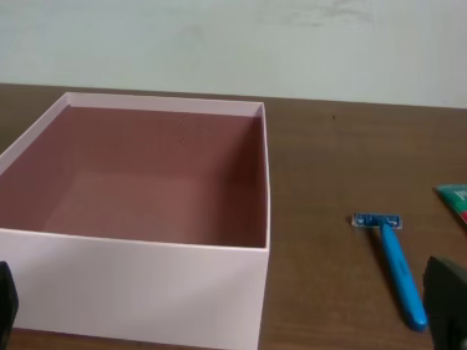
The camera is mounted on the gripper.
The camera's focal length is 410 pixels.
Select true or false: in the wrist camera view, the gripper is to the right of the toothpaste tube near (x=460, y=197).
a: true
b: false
b

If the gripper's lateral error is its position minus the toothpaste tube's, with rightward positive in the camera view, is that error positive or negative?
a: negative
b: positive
a

